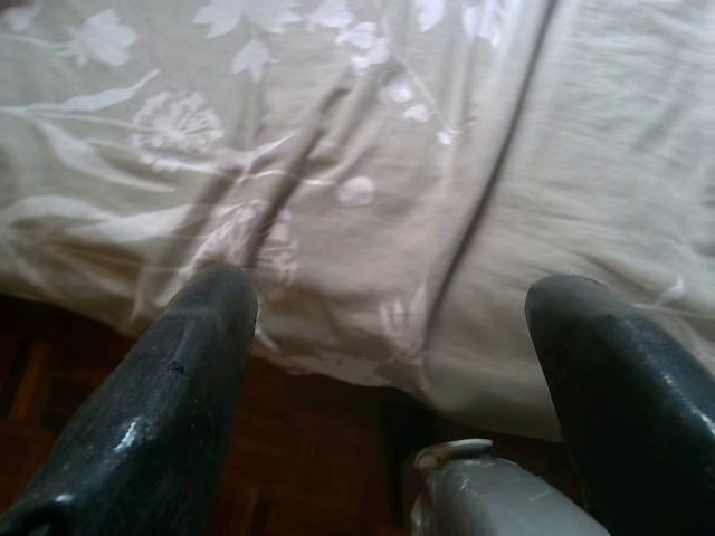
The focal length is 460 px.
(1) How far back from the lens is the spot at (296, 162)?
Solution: 28.5 cm
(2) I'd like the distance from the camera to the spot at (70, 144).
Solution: 29.3 cm
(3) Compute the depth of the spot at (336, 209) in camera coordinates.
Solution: 28.0 cm
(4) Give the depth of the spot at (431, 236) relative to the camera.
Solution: 27.4 cm
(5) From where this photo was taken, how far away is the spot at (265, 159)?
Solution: 28.5 cm
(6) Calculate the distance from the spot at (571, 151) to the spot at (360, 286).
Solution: 15.9 cm
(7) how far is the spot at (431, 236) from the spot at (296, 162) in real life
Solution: 9.7 cm
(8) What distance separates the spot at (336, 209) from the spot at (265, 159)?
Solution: 5.6 cm
